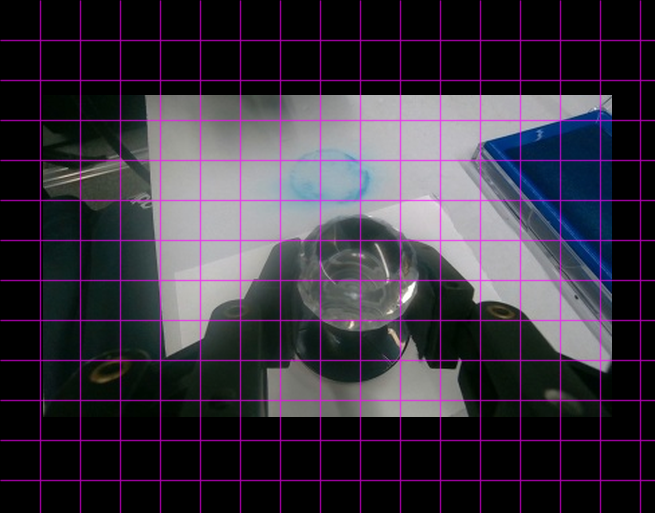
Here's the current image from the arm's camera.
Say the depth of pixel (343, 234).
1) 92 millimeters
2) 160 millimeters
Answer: 1)
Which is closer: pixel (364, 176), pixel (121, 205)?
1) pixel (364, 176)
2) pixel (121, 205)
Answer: 1)
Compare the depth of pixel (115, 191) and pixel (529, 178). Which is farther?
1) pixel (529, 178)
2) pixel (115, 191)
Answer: 2)
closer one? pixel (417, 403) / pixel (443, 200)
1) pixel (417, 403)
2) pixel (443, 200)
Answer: 1)
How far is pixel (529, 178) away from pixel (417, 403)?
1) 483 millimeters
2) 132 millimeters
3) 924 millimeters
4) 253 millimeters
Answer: 2)
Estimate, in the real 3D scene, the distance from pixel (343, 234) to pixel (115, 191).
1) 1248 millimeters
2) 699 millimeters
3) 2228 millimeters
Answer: 1)
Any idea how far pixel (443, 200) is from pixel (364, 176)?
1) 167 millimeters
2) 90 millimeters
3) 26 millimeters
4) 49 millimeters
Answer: 4)
